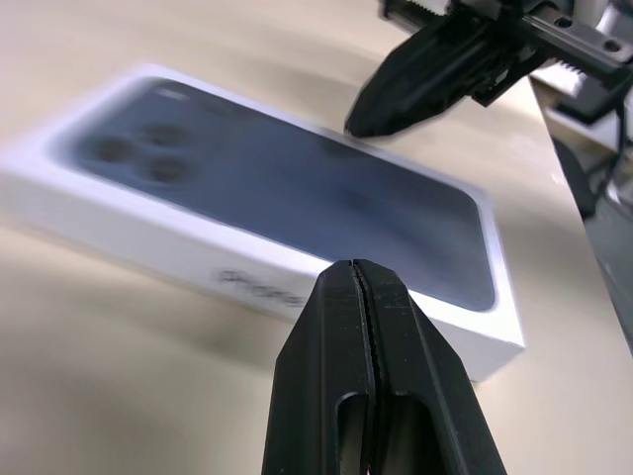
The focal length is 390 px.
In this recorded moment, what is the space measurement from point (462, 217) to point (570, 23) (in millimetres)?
84

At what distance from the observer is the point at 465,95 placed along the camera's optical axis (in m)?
0.17

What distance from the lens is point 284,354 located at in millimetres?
68

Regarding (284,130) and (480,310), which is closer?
(480,310)

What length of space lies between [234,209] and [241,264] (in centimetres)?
1.9

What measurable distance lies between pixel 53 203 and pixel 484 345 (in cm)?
14.0

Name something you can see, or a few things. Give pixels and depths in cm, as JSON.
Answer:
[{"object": "white box", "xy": [236, 272], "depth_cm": 11.9}]

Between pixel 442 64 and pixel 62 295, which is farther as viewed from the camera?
pixel 442 64

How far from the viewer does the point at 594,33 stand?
0.467 feet

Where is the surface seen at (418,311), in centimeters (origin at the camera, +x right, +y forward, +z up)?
(1.9, 7.2, -1.3)

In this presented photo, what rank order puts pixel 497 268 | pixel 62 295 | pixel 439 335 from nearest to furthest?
1. pixel 439 335
2. pixel 62 295
3. pixel 497 268

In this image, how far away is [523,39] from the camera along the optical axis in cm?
15.3

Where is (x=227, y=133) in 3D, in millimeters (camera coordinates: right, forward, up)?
(-35, 153, 43)

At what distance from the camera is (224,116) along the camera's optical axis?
161 mm

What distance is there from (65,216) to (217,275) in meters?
0.05

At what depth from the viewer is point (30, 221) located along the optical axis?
12.4cm

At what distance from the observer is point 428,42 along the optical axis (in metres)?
0.17

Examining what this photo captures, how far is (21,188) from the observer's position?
11.5 centimetres
